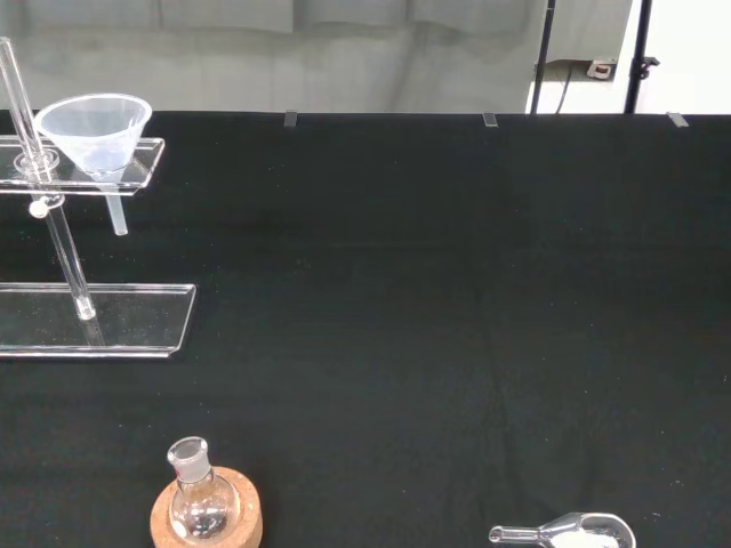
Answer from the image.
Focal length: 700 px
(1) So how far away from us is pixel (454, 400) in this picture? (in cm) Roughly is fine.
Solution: 64
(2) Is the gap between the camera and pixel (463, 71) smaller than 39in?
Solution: Nope
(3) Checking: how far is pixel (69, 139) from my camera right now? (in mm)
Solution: 543
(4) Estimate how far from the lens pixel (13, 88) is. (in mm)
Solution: 537
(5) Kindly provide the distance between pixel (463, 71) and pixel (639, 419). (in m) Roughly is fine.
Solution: 0.86
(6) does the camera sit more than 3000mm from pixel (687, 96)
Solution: Nope
